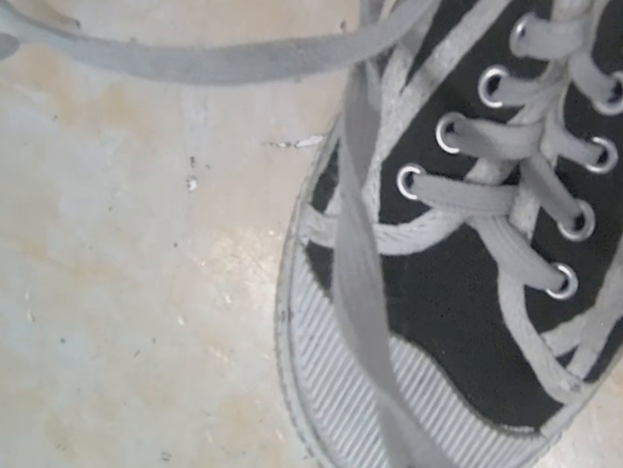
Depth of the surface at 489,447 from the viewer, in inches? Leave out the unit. 5.7
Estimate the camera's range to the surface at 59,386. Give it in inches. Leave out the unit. 9.5
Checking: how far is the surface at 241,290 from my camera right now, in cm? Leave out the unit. 20.8
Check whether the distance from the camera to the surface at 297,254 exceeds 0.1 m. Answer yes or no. Yes.
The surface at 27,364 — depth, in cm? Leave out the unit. 24.5
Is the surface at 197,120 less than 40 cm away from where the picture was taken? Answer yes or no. Yes.
